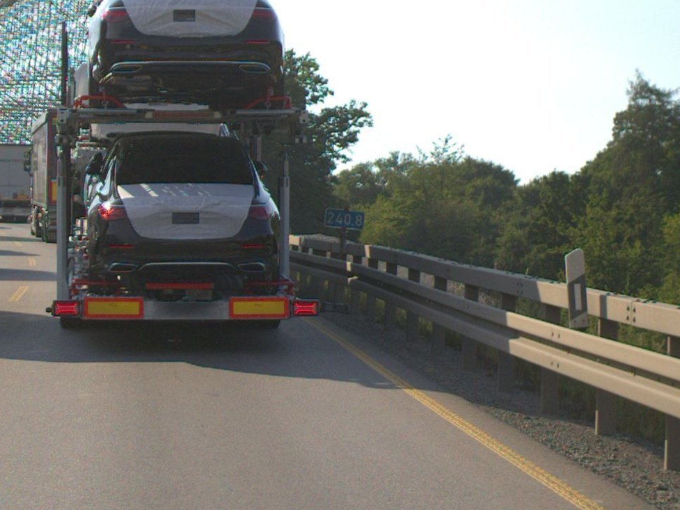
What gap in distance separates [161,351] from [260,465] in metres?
9.25

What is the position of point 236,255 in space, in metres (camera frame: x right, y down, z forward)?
(-1.04, 0.00, 23.92)

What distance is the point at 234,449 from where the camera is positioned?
1441 cm

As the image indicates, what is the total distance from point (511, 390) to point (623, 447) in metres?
4.75

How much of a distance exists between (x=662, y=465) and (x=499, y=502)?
2529 mm

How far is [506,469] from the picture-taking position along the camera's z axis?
1369 centimetres

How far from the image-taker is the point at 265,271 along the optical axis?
22242mm

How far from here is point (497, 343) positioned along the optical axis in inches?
865

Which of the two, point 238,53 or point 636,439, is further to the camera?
point 238,53

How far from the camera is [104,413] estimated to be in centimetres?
1674

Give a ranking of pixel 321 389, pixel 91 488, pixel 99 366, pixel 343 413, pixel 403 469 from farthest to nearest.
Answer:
pixel 99 366, pixel 321 389, pixel 343 413, pixel 403 469, pixel 91 488

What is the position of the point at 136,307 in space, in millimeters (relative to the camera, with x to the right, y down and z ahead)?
(-1890, 492, 22171)

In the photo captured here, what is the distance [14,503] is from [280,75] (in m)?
10.8

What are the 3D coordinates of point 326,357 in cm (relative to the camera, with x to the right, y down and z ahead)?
(-12, 96, 2254)

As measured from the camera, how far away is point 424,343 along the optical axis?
2545cm

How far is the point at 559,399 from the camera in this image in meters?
19.7

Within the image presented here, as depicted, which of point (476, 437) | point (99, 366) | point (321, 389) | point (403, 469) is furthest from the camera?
point (99, 366)

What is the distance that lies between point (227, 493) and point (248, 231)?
32.5 ft

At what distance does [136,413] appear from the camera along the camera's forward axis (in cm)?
1678

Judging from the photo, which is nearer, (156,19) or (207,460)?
(207,460)

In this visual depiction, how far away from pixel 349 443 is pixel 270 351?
7801 millimetres

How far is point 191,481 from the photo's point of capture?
12801 mm

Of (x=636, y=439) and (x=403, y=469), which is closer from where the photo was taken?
(x=403, y=469)
